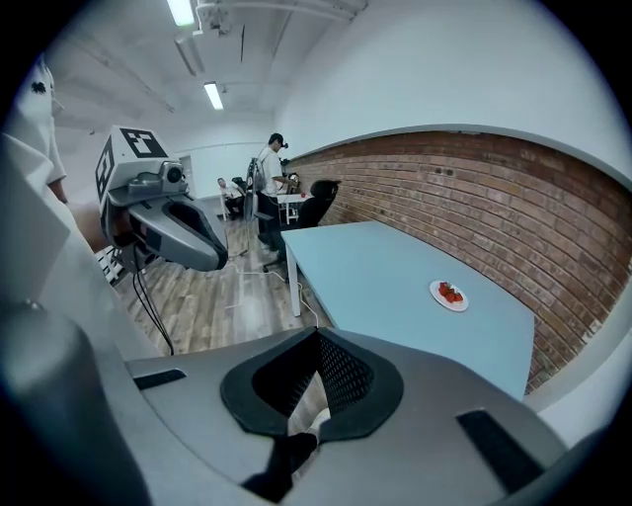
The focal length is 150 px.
**Question:** Could you estimate how far the plate at (434, 289) is from the camera? Answer in a sentence.
**Answer:** It's about 44.2 cm away.

**Question:** Which has the larger depth value, the point at (330, 179) or the point at (346, 128)? Answer in a sentence.
**Answer:** My answer is the point at (330, 179).

**Question:** Depth ordering question: the point at (195, 340) in front of the point at (407, 333) relative to the camera?
**Answer:** no

**Question:** distance from camera to the point at (411, 135)? Answer in a sentence.
**Answer:** It's roughly 71.5 cm from the lens.

